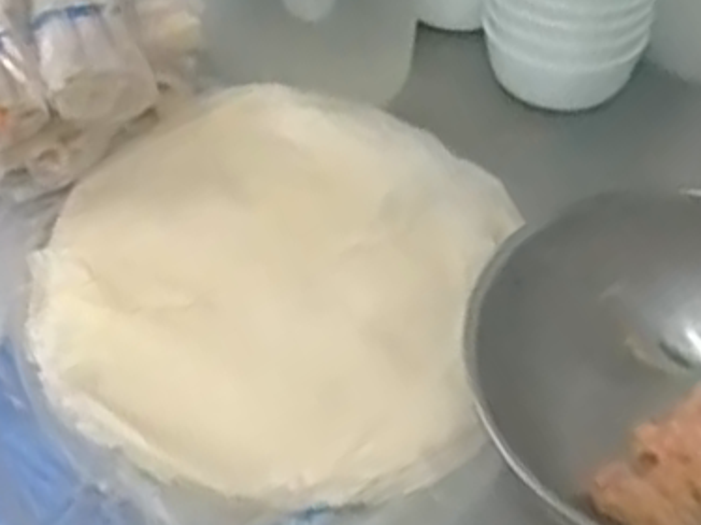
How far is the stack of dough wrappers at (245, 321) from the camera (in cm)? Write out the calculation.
Edges: (53, 227), (519, 227)
Real size ≈ 25.6 cm
Size in pixels = 519 - 53 = 466 px
Focal length ≈ 1220 px
Distance from the camera = focal length * real size / size in pixels = 1220 * 25.6 / 466 = 67.0 cm
